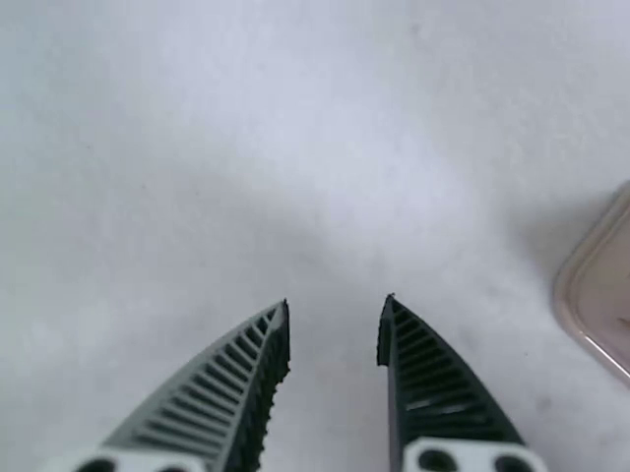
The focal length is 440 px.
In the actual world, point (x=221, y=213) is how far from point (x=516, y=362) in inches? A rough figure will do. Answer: 5
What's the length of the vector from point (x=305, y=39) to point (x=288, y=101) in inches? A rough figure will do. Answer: 1
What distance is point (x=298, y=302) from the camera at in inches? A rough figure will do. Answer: 6
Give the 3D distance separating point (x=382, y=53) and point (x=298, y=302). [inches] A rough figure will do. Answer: 4
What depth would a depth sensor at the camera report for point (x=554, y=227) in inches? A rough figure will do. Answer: 6
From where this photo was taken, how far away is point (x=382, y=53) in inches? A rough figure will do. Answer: 6
